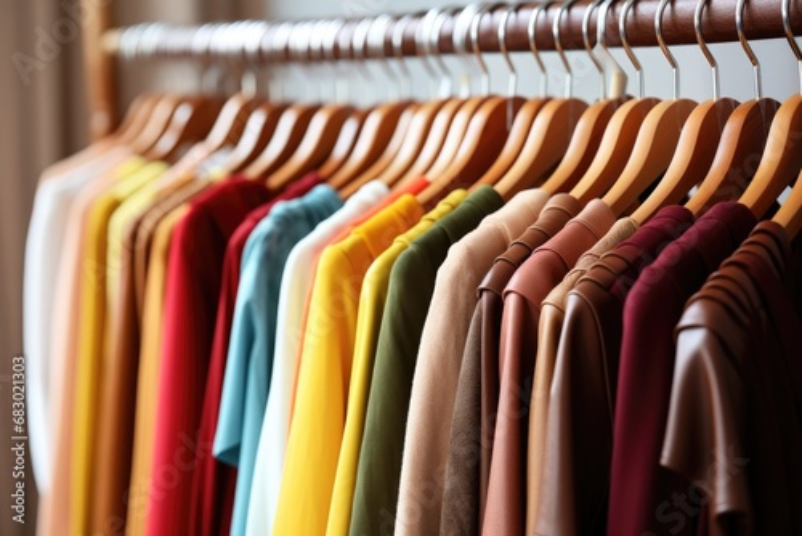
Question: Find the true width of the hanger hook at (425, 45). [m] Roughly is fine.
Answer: around 0.04 m

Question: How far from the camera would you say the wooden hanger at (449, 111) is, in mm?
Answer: around 2123 mm

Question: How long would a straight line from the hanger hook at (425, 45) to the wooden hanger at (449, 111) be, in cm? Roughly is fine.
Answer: around 11 cm

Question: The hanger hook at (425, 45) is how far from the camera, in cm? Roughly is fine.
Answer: around 218 cm

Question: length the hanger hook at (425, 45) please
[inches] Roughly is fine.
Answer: around 4 in

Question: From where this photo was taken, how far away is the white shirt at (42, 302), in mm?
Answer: around 2496 mm

